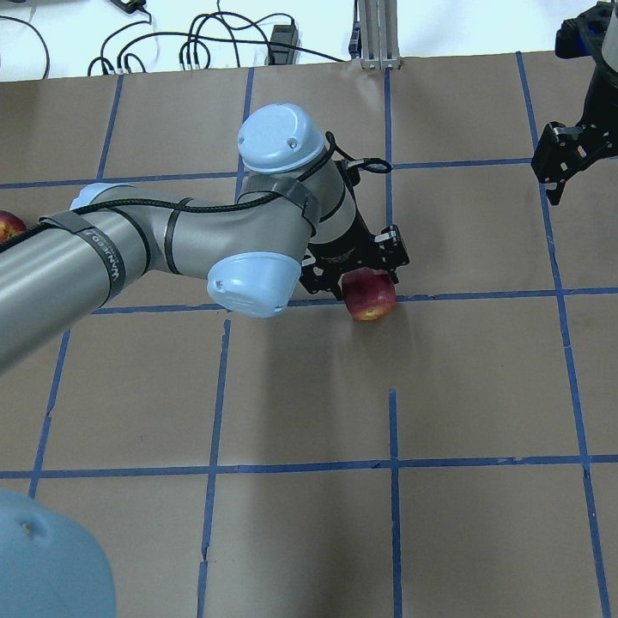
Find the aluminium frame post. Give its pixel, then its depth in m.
(378, 19), 0.972 m
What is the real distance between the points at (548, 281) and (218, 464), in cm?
53.4
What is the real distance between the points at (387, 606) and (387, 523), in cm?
9.5
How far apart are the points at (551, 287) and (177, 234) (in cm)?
55.0
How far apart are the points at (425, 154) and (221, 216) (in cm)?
52.7
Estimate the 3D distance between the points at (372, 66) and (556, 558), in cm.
83.4
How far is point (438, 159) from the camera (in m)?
0.98
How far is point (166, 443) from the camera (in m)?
0.81
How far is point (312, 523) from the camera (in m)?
0.76
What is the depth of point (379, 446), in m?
0.80
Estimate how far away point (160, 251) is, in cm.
54.9
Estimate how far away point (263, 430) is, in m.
0.81
